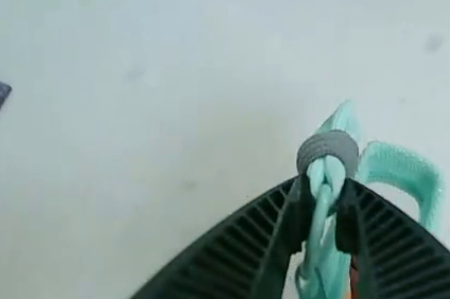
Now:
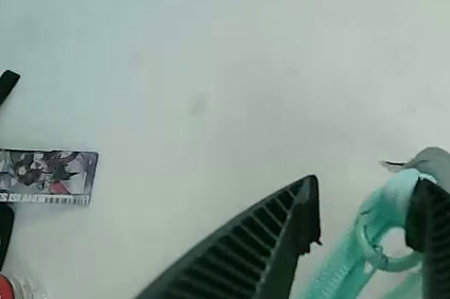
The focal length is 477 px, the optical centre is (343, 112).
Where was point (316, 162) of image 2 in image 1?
[258, 154]
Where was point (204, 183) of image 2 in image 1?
[139, 142]
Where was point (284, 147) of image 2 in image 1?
[231, 131]
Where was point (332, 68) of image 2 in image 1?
[301, 74]
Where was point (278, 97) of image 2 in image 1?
[241, 83]
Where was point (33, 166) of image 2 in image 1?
out of view
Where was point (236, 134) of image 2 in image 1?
[188, 105]
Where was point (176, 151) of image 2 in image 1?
[122, 103]
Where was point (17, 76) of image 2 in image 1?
out of view
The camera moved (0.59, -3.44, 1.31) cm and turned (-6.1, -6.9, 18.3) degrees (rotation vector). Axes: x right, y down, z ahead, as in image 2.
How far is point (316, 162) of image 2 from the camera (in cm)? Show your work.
Match in image 1: (258, 154)
Lens distortion: small
Corrected for the turn = (258, 154) rotated by (6.1, 6.9, -18.3) degrees = (325, 119)
Shift in y = 119 - 162 = -43 px
Pixels from centre = 119 - 112 = 7 px
Depth = (focal length × move down - pixels from centre × move ahead) / shift = (477 × (-3.44) - 7 × 1.31) / (-43) = (-1640.88 - 9.17) / (-43) = -1650.05 / (-43) = 38.4 cm
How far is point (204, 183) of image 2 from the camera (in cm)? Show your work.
Match in image 1: (139, 142)
Lens distortion: small
Corrected for the turn = (139, 142) rotated by (6.1, 6.9, -18.3) degrees = (215, 142)
Shift in y = 142 - 183 = -41 px
Pixels from centre = 142 - 112 = 30 px
Depth = (focal length × move down - pixels from centre × move ahead) / shift = (477 × (-3.44) - 30 × 1.31) / (-41) = (-1640.88 - 39.3) / (-41) = -1680.18 / (-41) = 41.0 cm
